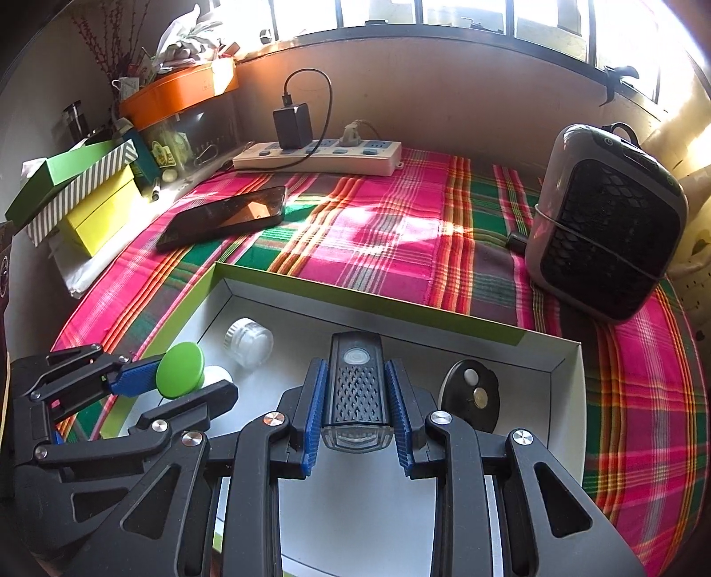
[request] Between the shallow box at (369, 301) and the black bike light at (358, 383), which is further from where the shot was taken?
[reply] the shallow box
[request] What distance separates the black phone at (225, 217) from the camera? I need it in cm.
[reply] 26.7 cm
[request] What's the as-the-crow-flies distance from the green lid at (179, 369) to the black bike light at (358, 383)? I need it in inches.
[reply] 3.4 in
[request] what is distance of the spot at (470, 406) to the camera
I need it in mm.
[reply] 115 mm
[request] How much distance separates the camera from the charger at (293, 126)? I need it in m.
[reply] 0.323 m
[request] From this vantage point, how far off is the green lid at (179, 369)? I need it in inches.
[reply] 4.4 in
